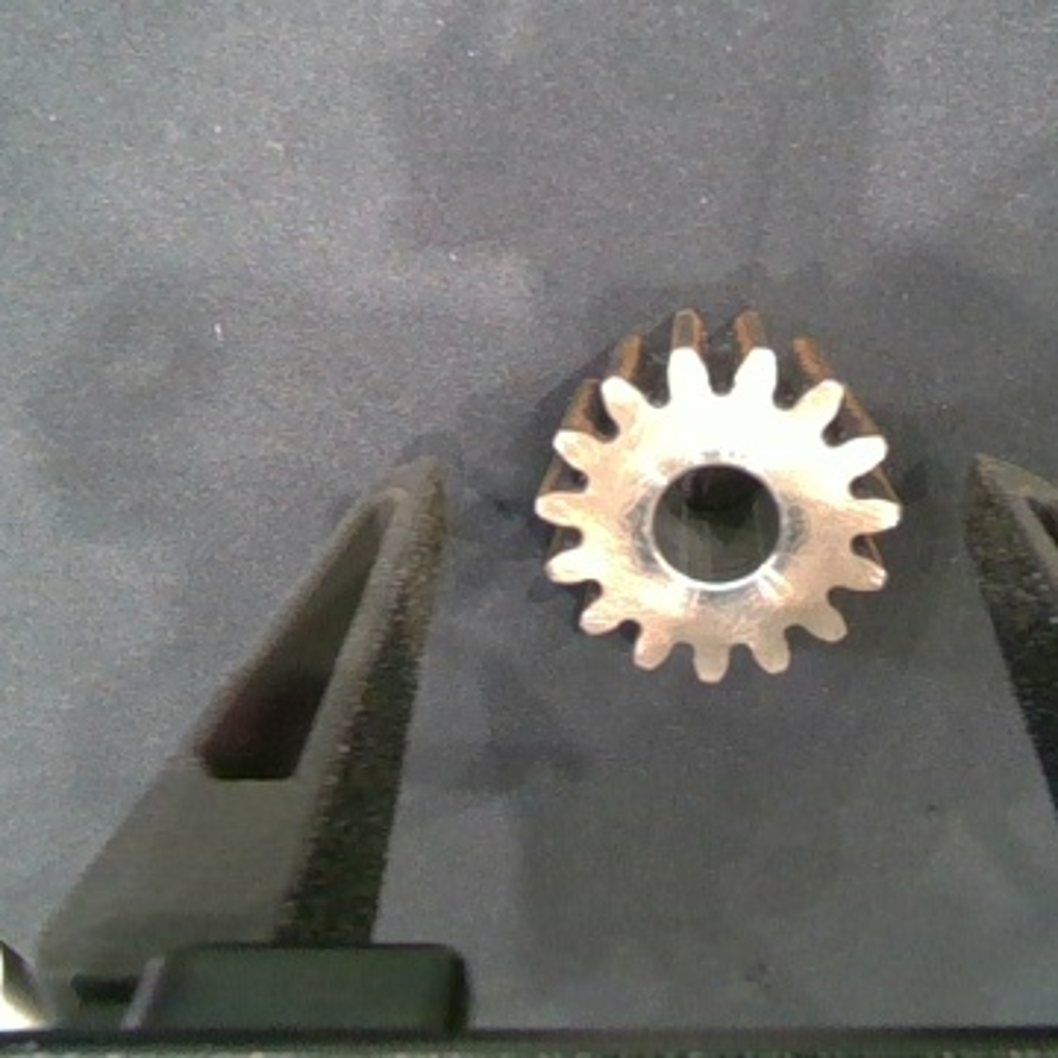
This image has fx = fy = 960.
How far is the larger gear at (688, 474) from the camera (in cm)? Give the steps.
True span ≈ 4.0 cm
Endpoints: (611, 373), (814, 637)
Span in pixels = √((814 - 611)² + (637 - 373)²) = 333 px
Distance = focal length × true span / span in pixels = 960 × 4.0 / 333 = 11.5 cm
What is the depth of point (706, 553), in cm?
12.1
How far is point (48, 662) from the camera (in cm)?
15.6
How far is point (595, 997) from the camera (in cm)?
17.7
